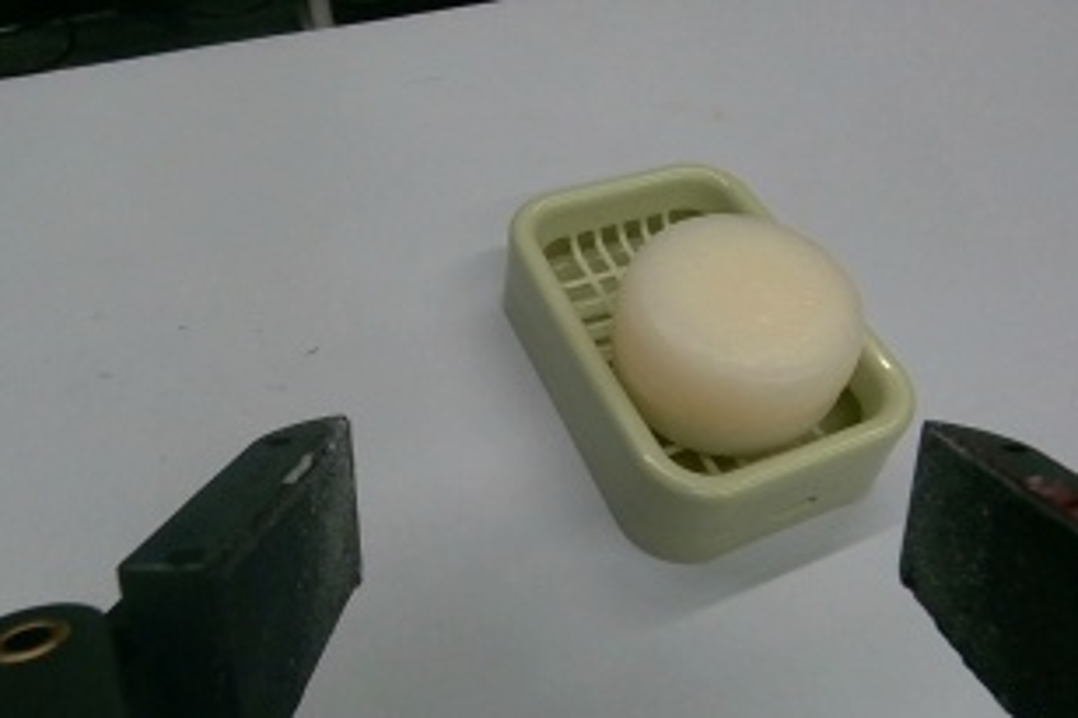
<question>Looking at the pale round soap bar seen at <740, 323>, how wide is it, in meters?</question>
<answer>0.063 meters</answer>
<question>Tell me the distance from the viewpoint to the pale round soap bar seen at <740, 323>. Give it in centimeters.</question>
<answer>19.1 centimeters</answer>
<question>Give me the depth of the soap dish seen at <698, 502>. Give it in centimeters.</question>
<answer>18.7 centimeters</answer>
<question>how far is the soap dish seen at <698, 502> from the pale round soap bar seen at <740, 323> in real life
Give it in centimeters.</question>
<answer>4.6 centimeters</answer>
